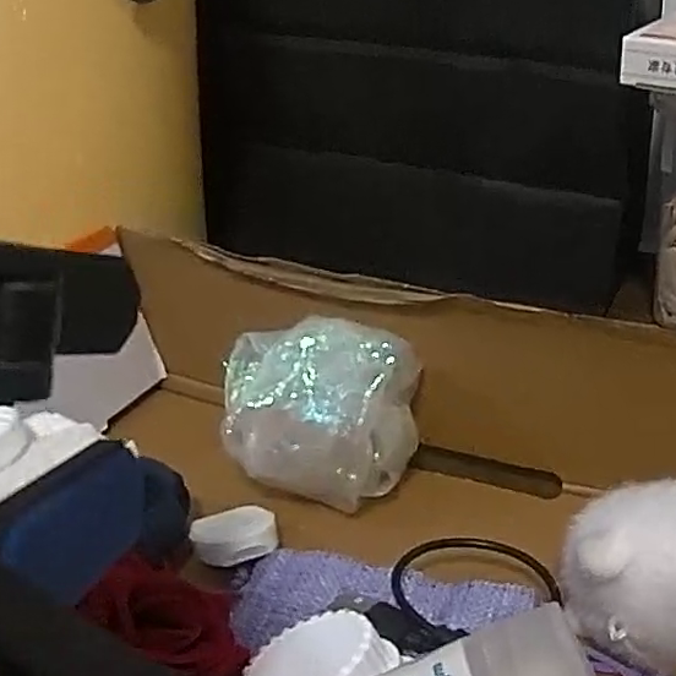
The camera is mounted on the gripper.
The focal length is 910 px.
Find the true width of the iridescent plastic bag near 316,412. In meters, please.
About 0.065 m
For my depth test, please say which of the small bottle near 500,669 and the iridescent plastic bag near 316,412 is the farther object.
The iridescent plastic bag
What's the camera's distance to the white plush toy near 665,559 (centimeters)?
About 22.0 cm
